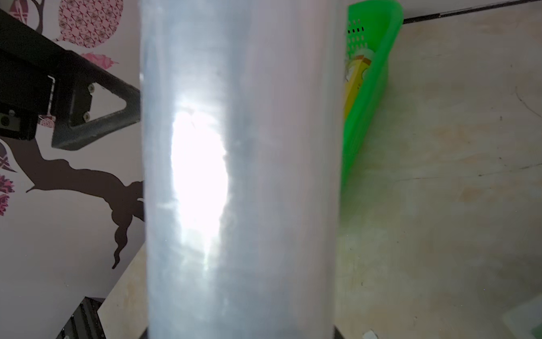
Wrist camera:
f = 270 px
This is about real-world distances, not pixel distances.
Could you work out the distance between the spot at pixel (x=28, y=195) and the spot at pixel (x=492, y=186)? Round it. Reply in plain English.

The direct distance between the spot at pixel (x=28, y=195) and the spot at pixel (x=492, y=186) works out to 68 centimeters.

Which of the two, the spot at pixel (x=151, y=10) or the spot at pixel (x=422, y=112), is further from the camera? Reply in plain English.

Ranking the spot at pixel (x=151, y=10) and the spot at pixel (x=422, y=112) by depth, the farther comes out as the spot at pixel (x=422, y=112).

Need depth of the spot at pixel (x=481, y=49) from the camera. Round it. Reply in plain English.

In this image, the depth of the spot at pixel (x=481, y=49) is roughly 39 centimeters.

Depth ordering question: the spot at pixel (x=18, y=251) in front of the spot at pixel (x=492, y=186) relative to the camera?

no

